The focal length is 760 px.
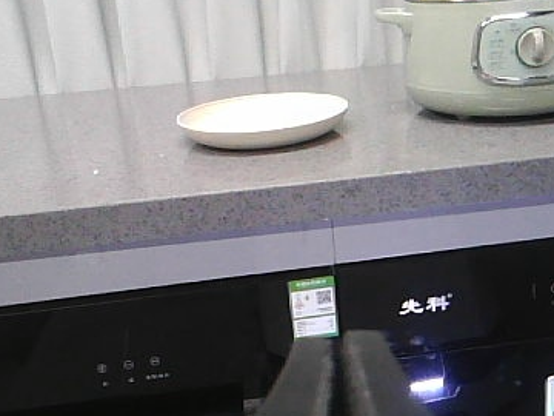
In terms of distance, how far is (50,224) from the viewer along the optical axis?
2.246ft

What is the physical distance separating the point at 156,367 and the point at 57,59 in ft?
2.26

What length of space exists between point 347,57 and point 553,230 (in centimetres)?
64.4

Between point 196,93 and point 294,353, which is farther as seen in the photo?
point 196,93

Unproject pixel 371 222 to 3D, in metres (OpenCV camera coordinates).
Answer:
(0.088, 0.014, 0.708)

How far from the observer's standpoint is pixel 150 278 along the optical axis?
0.71 m

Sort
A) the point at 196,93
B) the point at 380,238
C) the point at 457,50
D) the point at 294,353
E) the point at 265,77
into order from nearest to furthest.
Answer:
the point at 294,353
the point at 380,238
the point at 457,50
the point at 196,93
the point at 265,77

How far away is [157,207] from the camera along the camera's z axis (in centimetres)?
68.5

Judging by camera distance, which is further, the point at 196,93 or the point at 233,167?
the point at 196,93

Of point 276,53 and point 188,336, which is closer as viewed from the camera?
point 188,336

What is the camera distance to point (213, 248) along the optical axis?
70.8 centimetres

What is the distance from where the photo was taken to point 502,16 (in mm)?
762

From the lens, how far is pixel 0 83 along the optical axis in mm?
1275

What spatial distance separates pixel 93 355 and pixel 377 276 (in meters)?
0.28

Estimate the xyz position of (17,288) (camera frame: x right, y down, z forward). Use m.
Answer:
(-0.231, 0.072, 0.708)

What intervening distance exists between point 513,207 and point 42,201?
43.4 cm

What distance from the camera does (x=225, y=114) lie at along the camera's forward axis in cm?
92.4

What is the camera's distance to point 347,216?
701mm

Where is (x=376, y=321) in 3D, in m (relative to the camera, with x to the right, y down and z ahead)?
(0.097, 0.112, 0.746)

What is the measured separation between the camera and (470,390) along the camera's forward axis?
777 mm

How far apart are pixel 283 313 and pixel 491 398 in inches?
9.42

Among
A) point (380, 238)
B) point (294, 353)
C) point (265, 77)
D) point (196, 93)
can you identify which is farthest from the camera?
point (265, 77)

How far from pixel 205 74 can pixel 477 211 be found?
0.69m
